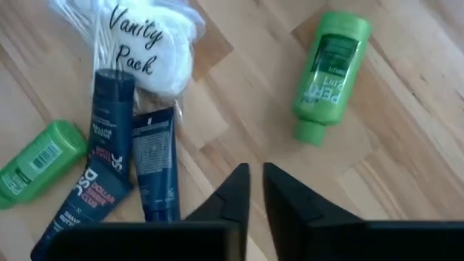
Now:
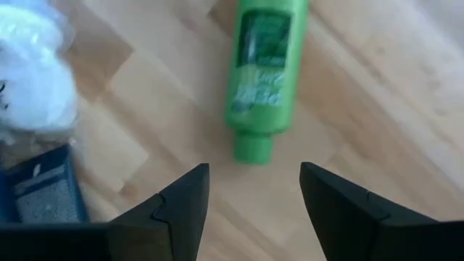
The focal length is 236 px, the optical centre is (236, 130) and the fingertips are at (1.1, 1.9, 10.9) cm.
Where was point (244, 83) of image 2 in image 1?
[315, 84]
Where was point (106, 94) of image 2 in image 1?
[207, 77]
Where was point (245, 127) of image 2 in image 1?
[307, 115]
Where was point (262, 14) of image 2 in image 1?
[335, 37]
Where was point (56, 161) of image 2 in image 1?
[163, 117]
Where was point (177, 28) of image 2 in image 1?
[267, 38]
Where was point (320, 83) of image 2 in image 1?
[368, 96]
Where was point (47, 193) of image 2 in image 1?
[154, 138]
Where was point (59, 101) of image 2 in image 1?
[180, 76]
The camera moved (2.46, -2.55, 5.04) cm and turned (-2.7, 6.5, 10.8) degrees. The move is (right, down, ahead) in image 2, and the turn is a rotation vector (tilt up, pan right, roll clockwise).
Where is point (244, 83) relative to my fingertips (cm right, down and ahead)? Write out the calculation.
Match in image 1: (315, 84)
Lens distortion: small
Without the rotation = (315, 84) rotated by (2.7, -6.5, -10.8) degrees = (276, 63)
Parallax in x = 276 - 244 = 32 px
Pixels from centre = 276 - 236 = 40 px
Depth = (focal length * move right - pixels from centre * move ahead) / parallax = (236 * 2.46 - 40 * 5.04) / 32 = (580.56 - 201.6) / 32 = 378.96 / 32 = 11.8 cm
Right of the camera = (x - centre x) * depth / focal length = (244 - 236) * 11.8 / 236 = 0.4 cm
Down from the camera = (y - centre y) * depth / focal length = (83 - 130) * 11.8 / 236 = -2.4 cm
Offset = (right, down, depth) - fingertips = (0.4, -2.4, 11.8) - (1.1, 1.9, 10.9) = (-0.7, -4.3, 0.9) cm
Would closing now pinch that exact spot? no
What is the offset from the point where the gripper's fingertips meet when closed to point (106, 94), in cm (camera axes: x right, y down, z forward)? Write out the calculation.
Match in image 1: (207, 77)
Lens distortion: small
Without the rotation = (207, 77) rotated by (2.7, -6.5, -10.8) degrees = (168, 73)
Parallax in x = 168 - 106 = 62 px
Pixels from centre = 168 - 236 = -68 px
Depth = (focal length * move right - pixels from centre * move ahead) / parallax = (236 * 2.46 - (-68) * 5.04) / 62 = (580.56 - (-342.72)) / 62 = 923.28 / 62 = 14.9 cm
Right of the camera = (x - centre x) * depth / focal length = (106 - 236) * 14.9 / 236 = -8.2 cm
Down from the camera = (y - centre y) * depth / focal length = (94 - 130) * 14.9 / 236 = -2.3 cm
Offset = (right, down, depth) - fingertips = (-8.2, -2.3, 14.9) - (1.1, 1.9, 10.9) = (-9.3, -4.2, 4.0) cm
Would closing now pinch that exact spot? no
